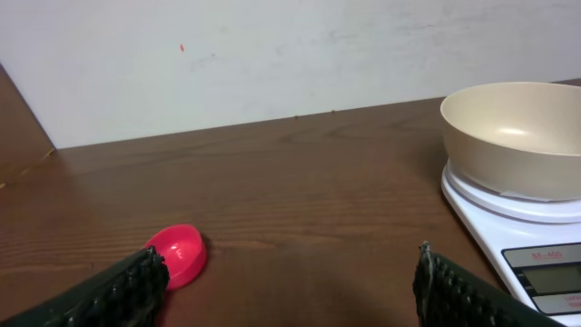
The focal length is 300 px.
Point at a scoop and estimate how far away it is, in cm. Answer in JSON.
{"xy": [178, 243], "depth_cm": 30.8}
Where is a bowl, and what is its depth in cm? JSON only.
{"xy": [511, 121], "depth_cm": 35.1}
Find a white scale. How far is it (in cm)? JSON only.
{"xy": [525, 232], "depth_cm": 26.2}
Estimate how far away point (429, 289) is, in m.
0.089
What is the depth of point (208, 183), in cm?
44.2
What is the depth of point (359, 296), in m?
0.256
